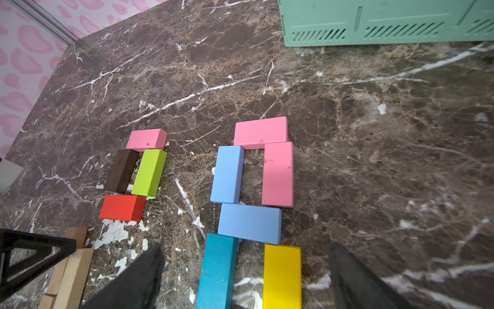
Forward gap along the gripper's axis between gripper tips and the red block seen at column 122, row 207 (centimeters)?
11.1 cm
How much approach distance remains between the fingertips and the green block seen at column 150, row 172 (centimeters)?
13.6 cm
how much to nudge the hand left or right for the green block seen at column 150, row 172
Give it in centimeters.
left by 13.0 cm
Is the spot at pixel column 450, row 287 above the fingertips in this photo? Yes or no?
no
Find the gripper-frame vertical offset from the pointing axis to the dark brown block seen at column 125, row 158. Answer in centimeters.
down by 3.2 cm
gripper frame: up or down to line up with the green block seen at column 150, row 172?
down
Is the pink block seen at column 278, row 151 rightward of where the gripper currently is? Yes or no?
yes
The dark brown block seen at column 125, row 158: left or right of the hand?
left
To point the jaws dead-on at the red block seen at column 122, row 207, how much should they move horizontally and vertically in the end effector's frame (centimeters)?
left by 16.3 cm / down by 7.2 cm
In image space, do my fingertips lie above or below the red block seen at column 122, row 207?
below
